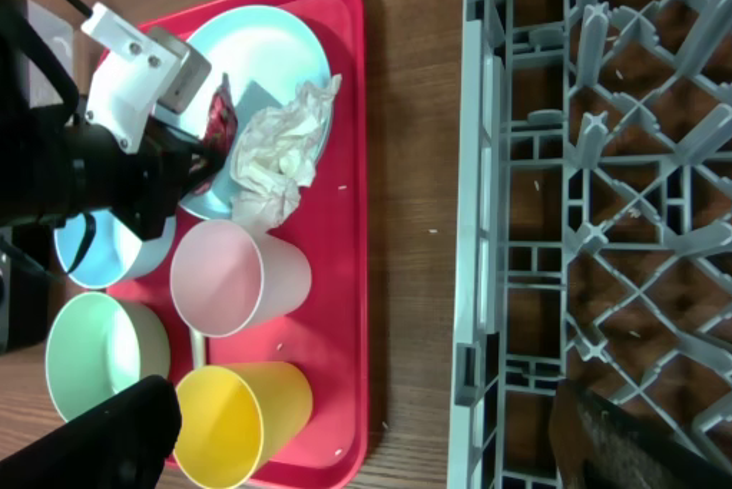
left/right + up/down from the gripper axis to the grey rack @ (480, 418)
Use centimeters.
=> 5.8 right, 10.6 down
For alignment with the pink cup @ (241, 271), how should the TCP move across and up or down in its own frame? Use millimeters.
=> 92 left, 107 down
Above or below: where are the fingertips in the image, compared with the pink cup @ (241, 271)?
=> below
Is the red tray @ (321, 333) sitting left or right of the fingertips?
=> left
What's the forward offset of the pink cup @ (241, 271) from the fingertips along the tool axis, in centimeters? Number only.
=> 24.0
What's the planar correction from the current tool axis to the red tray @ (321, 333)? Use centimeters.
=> 3.1 left, 15.1 down
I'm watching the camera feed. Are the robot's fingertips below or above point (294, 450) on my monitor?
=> above
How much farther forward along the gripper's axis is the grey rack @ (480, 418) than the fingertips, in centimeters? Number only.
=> 9.6
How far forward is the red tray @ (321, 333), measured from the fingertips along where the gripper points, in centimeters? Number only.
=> 22.1
